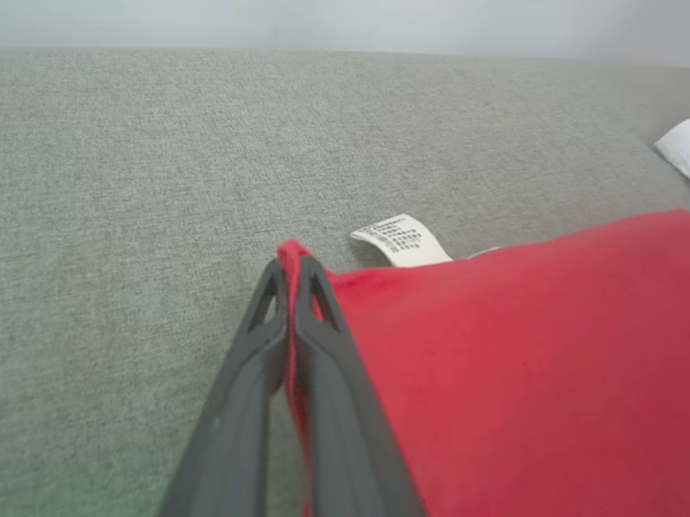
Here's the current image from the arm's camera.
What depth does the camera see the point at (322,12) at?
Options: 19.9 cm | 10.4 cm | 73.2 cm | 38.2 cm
38.2 cm
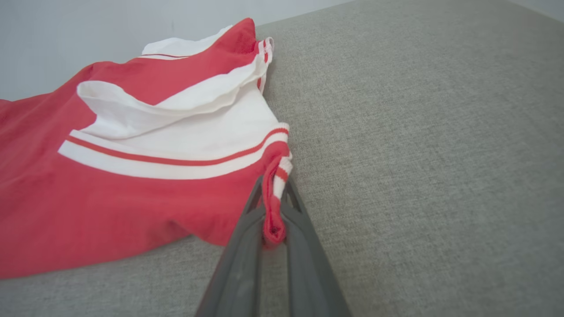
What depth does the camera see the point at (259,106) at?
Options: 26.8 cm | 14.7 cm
14.7 cm
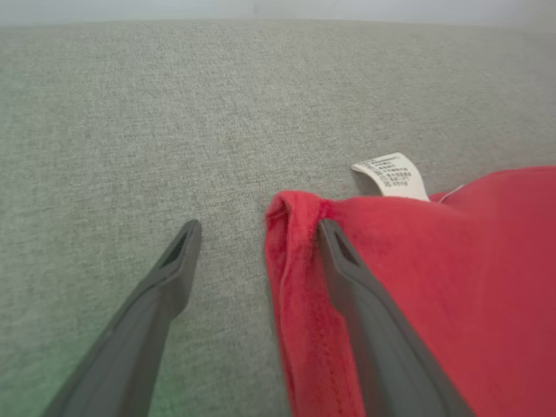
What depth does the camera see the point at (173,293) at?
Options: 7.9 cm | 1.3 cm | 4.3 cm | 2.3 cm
7.9 cm
